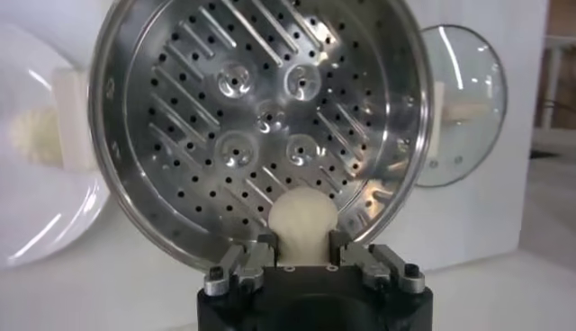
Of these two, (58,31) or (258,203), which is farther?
(58,31)

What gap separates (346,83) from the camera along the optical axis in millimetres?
334

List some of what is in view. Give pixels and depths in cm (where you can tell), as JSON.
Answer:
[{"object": "steamer", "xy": [181, 135], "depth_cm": 30.4}, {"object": "baozi", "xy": [303, 225]}]

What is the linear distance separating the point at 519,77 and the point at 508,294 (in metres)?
0.408

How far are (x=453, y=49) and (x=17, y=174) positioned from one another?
0.705 metres

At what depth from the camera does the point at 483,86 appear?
55.5cm

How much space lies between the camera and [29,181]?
397 mm

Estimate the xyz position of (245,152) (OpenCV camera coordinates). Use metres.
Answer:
(-0.049, -0.020, 0.324)

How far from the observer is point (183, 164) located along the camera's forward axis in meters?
0.311

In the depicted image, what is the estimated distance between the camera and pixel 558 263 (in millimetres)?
616

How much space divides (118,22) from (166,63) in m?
0.076

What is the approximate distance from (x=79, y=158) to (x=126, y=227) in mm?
235

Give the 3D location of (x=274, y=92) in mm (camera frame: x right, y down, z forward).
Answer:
(-16, -84, 317)

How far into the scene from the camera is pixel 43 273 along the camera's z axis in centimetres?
42.7

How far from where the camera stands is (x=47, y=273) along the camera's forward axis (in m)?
0.428

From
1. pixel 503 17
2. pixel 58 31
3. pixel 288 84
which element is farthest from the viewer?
pixel 503 17

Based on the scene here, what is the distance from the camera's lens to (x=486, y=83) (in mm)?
554

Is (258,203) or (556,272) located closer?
(258,203)
